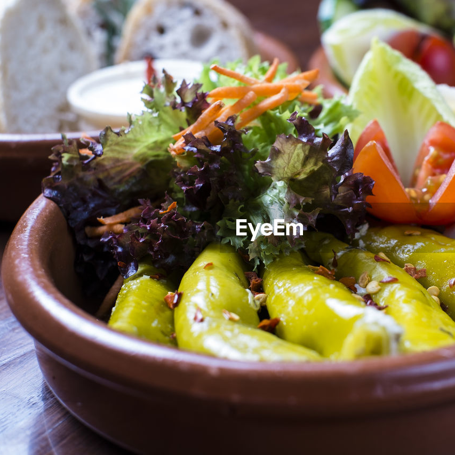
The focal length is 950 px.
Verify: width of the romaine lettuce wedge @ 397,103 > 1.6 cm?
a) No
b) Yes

b

